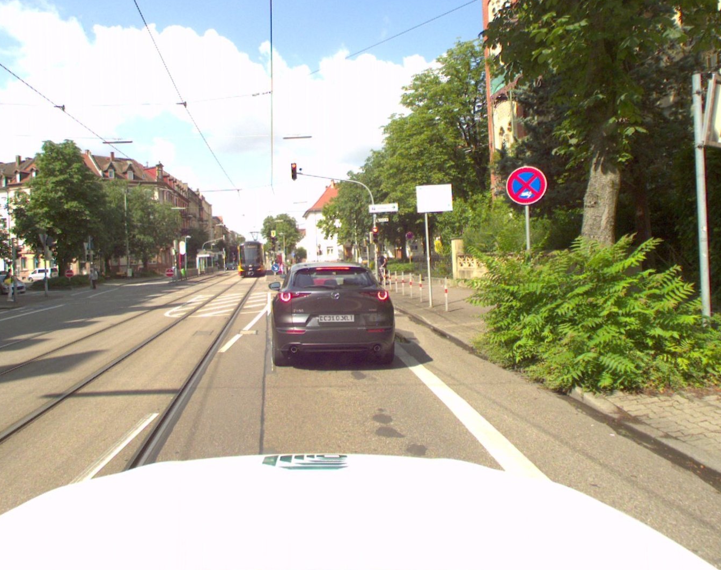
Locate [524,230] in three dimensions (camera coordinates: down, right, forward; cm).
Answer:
(-179, 517, 1765)

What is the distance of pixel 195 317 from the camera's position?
14.4 metres

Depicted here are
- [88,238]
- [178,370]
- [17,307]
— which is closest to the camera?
[178,370]

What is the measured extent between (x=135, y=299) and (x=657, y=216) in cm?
2088

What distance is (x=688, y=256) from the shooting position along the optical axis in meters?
9.89

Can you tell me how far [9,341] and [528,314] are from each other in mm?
10628

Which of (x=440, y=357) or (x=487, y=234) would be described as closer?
(x=440, y=357)

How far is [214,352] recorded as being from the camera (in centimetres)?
855

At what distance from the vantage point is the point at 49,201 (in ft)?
136

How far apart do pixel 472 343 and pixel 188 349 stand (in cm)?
501

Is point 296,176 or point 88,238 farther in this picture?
point 88,238

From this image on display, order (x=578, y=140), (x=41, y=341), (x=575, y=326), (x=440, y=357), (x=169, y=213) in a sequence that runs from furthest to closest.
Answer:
(x=169, y=213) > (x=41, y=341) > (x=440, y=357) > (x=578, y=140) > (x=575, y=326)

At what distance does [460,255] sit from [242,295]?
9.59 meters

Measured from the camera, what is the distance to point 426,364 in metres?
7.93

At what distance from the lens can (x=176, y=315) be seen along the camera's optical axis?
15.0 metres

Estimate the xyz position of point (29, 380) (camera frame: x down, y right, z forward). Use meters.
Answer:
(1.31, -4.64, 6.81)

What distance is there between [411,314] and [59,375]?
988cm

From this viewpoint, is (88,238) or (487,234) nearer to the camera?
(487,234)

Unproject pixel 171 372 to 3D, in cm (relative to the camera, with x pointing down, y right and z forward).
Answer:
(120, -266, 701)

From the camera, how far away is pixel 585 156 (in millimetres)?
7508

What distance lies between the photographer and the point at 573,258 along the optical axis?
6.66 m

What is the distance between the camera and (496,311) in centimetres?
840

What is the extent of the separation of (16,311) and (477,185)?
92.3ft
